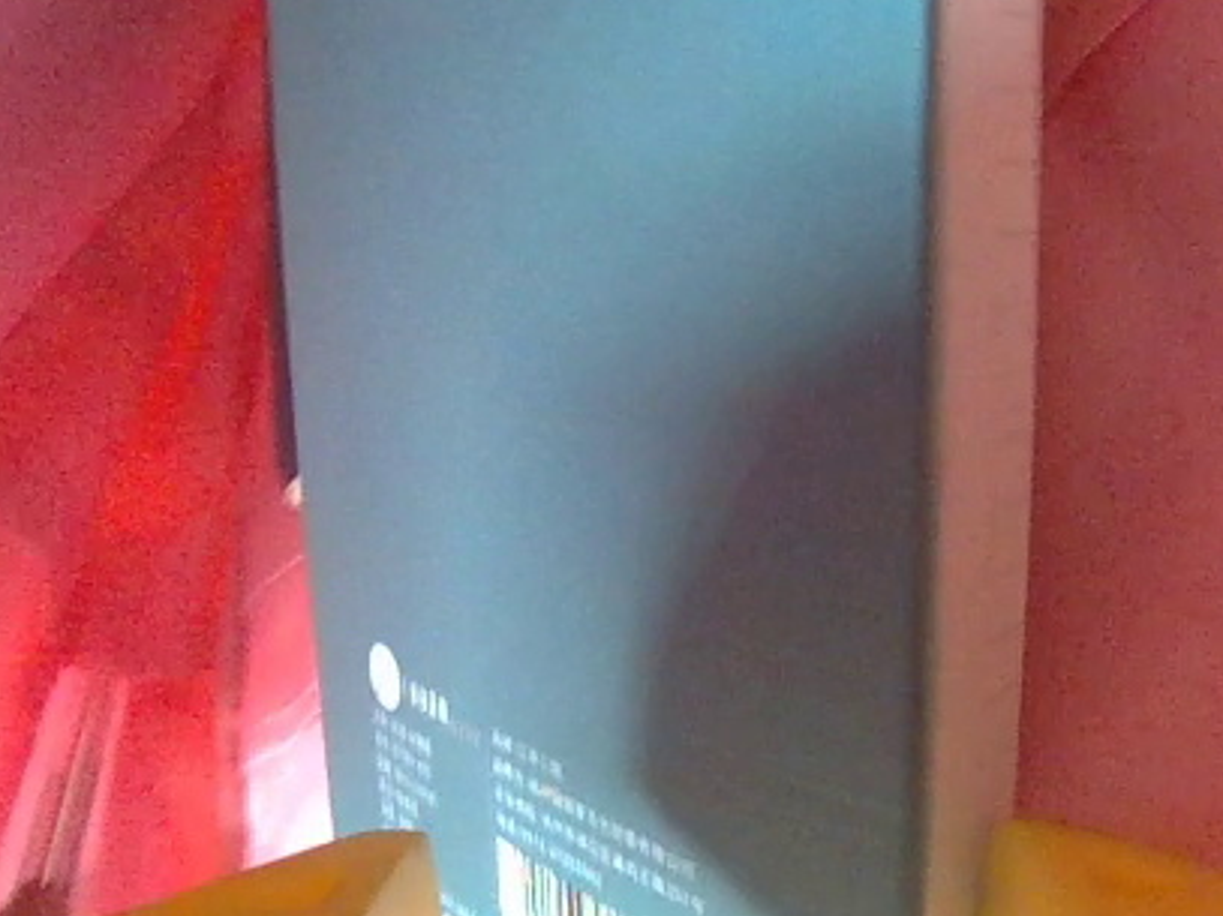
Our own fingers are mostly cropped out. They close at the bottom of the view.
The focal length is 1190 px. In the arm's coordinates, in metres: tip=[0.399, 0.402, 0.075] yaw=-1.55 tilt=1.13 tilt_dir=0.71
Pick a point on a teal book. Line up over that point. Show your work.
Teal book: pixel (626, 316)
Where the gripper would land: (750, 883)
Gap right in the image ≈ 0.005 m, after correcting for the viewing angle (in raw pixels, the point is left of the landing spot)
Gap up in the image ≈ 0.045 m
Image right, in the arm's axes = (cos(yaw), sin(yaw)) = (cos(-1.55), sin(-1.55)) = (0.021, -1.000)
Image up, in the arm's axes = (-sin(yaw), cos(yaw)) = (1.000, 0.021)
Move = gap right · image right + gap up · image up = 0.005 · (0.021, -1.000) + 0.045 · (1.000, 0.021) = (0.045, -0.004) m
Goal = tip + move = (0.399, 0.402) + (0.045, -0.004) = (0.444, 0.398) m
Length of the move = √(0.045² + (-0.004)²) = 0.045 m
Lined up already (within 0.02 m)? 0.045 ≥ 0.02, so no
